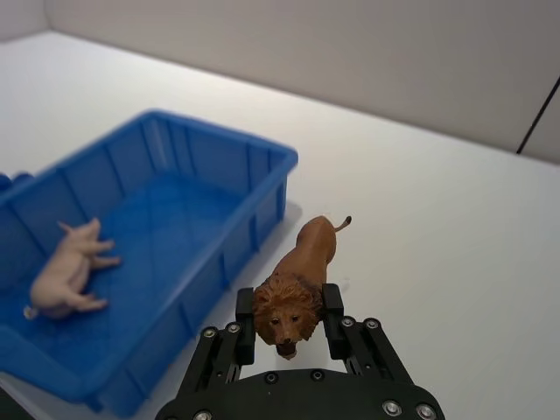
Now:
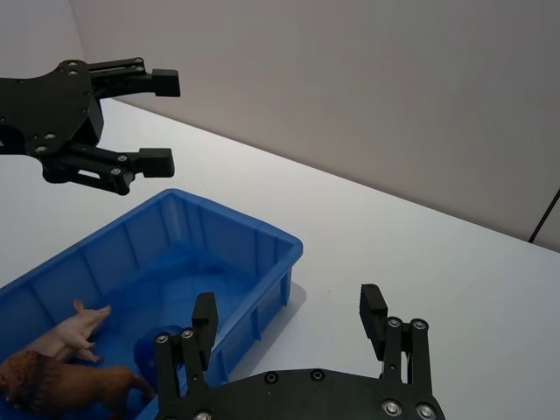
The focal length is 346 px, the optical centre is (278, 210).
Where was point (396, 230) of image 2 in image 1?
[387, 149]
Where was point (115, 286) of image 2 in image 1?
[102, 213]
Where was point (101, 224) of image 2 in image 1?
hidden
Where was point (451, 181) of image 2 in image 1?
[441, 97]
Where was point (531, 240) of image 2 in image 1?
[520, 150]
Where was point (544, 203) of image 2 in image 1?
[534, 111]
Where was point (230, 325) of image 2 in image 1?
[230, 226]
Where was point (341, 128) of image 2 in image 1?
[327, 48]
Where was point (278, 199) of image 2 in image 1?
[265, 126]
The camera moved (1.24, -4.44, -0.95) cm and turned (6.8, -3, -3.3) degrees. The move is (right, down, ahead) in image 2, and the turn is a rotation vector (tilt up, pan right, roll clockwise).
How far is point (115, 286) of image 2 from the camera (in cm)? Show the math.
Same point in image 1: (102, 213)
Lens distortion: small
With the camera's turn undone = (102, 213) rotated by (-6.8, 3, 3.3) degrees = (122, 244)
Disparity in y = 244 - 286 = -42 px
Pixels from centre = 244 - 210 = 34 px
Depth = (focal length × move down - pixels from centre × move ahead) / disparity = (346 × (-4.44) - 34 × (-0.95)) / (-42) = (-1536.24 - (-32.3)) / (-42) = -1503.94 / (-42) = 35.8 cm
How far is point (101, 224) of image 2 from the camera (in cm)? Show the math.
Same point in image 1: hidden, so can't triangulate
Estimated depth ≈ 45.5 cm
